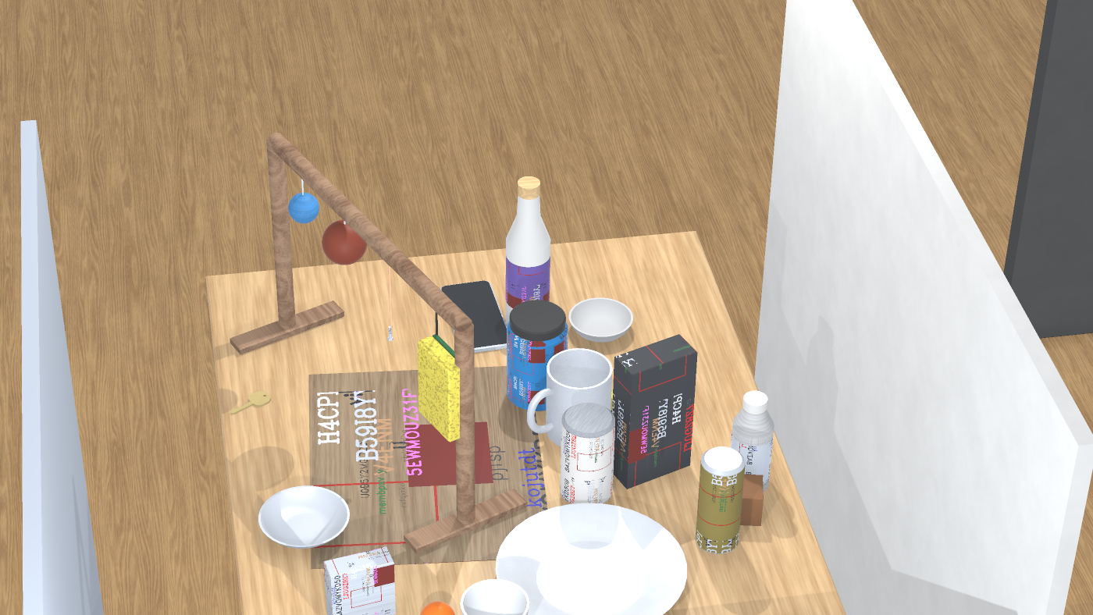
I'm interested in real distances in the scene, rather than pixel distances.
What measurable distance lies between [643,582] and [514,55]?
2.882m

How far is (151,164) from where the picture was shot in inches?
204.88

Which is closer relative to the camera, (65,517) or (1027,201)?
(65,517)

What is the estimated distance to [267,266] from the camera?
4.910m

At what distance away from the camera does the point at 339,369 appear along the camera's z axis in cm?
319.1

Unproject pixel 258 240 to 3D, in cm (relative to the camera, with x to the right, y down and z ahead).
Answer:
(-60.2, -13.9, 498.2)

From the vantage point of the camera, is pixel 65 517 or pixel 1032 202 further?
pixel 1032 202

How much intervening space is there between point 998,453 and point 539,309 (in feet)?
2.395

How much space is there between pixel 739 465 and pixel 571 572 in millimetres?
242

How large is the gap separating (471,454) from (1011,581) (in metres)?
0.672

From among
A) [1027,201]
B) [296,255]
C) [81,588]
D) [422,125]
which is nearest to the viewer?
[81,588]

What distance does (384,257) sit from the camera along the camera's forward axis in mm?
2865

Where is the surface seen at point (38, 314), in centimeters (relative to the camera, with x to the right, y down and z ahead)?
(-60.2, 0.8, 283.1)

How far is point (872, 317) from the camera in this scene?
2999mm

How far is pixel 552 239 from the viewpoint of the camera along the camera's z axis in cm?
499.8

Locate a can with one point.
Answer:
(587, 453)

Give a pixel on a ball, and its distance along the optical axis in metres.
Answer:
[304,207], 3.040 metres

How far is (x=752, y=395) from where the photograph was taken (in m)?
2.942

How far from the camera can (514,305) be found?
3233 mm
